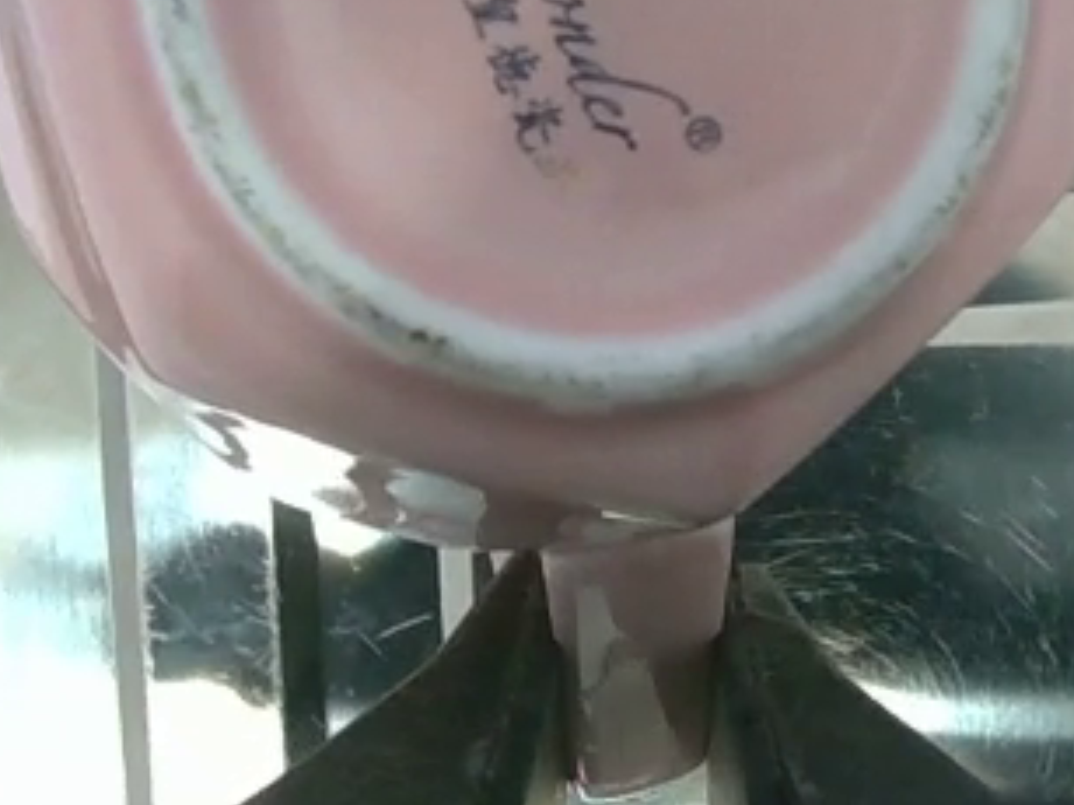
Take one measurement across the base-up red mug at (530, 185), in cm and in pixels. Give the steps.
Actual size ≈ 7.2 cm
Edge pixels: (8, 185), (1065, 185)
Size in pixels = 1065 - 8 = 1057 px
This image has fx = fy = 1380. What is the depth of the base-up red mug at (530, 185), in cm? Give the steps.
Depth = focal length · actual size / size in pixels = 1380 · 7.2 / 1057 = 9.4 cm
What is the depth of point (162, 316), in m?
0.084
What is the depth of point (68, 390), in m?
0.180
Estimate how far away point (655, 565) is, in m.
0.118
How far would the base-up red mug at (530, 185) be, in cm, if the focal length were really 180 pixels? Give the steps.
Depth = focal length · actual size / size in pixels = 180 · 7.2 / 1057 = 1.2 cm
